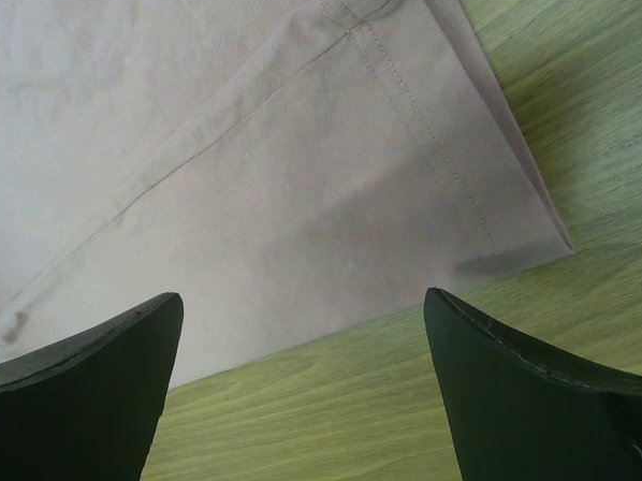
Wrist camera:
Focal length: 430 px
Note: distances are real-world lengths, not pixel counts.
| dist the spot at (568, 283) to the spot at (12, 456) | 6.5 inches. |
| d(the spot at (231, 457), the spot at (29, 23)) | 11.3 inches. |
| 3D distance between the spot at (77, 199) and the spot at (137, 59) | 4.0 inches. |
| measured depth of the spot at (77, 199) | 9.8 inches. |
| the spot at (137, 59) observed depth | 7.6 inches. |
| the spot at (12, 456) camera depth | 2.6 inches. |
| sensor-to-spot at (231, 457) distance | 11.6 inches. |
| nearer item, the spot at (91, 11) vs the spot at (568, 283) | The spot at (568, 283). |
